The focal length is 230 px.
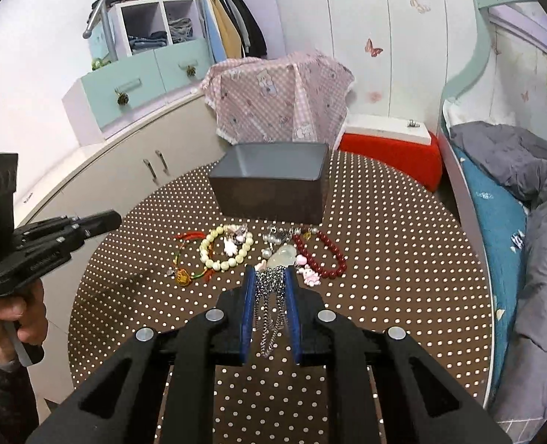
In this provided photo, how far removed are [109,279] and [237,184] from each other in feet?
0.744

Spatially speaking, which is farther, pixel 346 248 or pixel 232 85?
pixel 232 85

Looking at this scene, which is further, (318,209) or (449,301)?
(318,209)

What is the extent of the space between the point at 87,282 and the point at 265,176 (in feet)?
1.013

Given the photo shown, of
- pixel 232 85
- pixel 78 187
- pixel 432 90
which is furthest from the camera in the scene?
pixel 432 90

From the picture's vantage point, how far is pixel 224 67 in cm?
95.2

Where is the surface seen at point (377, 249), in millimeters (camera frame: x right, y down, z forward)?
(117, 31, 238)

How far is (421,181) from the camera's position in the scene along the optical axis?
3.968 ft

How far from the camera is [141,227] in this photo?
1.081ft

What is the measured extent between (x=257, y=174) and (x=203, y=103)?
919 mm

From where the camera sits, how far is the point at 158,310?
0.216 metres

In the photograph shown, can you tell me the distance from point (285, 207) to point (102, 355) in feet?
0.932

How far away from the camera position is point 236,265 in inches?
9.93

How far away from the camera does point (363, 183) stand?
32.4cm

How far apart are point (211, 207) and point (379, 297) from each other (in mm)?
261

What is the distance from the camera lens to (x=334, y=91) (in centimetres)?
111.1

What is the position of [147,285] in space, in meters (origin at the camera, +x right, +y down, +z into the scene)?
(-0.152, 0.079, 0.242)

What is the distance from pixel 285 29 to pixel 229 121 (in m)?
0.871

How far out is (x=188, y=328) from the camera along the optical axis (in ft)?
0.217

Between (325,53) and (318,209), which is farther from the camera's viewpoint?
(325,53)

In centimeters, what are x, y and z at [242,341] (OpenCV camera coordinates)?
(-1.0, 3.8, 6.6)

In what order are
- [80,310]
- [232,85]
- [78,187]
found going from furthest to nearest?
1. [232,85]
2. [78,187]
3. [80,310]

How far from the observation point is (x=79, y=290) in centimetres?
24.3
